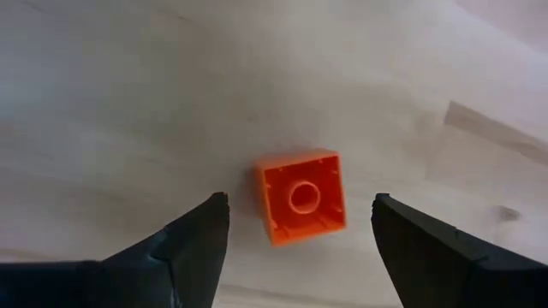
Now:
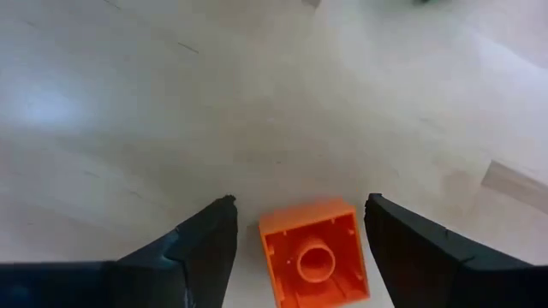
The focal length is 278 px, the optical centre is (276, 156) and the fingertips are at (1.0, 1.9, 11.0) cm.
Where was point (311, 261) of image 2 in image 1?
[300, 197]
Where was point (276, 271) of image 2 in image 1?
[271, 203]
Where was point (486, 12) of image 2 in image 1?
out of view
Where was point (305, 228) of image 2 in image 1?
[296, 166]
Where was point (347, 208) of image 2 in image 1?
[331, 152]
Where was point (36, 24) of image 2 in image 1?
out of view
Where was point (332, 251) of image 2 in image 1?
[318, 187]
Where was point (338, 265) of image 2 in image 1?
[322, 200]
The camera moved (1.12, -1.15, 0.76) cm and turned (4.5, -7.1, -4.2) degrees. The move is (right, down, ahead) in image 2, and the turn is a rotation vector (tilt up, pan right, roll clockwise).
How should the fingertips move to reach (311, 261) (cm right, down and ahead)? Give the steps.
Same point in image 1: (300, 197)
Lens distortion: small
Without the rotation = (300, 197) rotated by (-4.5, 7.1, 4.2) degrees = (332, 224)
Disparity in y = 224 - 261 = -37 px
Pixels from centre = 224 - 156 = 68 px
Depth = (focal length × move down - pixels from centre × move ahead) / disparity = (278 × (-1.15) - 68 × 0.76) / (-37) = (-319.7 - 51.68) / (-37) = -371.38 / (-37) = 10.0 cm
Right of the camera = (x - centre x) × depth / focal length = (311 - 276) × 10.0 / 278 = 1.3 cm
Down from the camera = (y - centre y) × depth / focal length = (261 - 156) × 10.0 / 278 = 3.8 cm
Offset = (right, down, depth) - fingertips = (1.3, 3.8, 10.0) - (1.0, 1.9, 11.0) = (0.3, 1.9, -1.0) cm
Between the fingers? maybe
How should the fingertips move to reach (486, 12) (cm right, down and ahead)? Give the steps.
Same point in image 1: out of view, so can't triangulate
Depth by eye ≈ 11.2 cm
Right of the camera ≈ 8.6 cm
Down from the camera ≈ -5.9 cm
Offset = (right, down, depth) - fingertips = (8.6, -5.9, 11.2) - (1.0, 1.9, 11.0) = (7.6, -7.8, 0.2) cm
Between the fingers? no
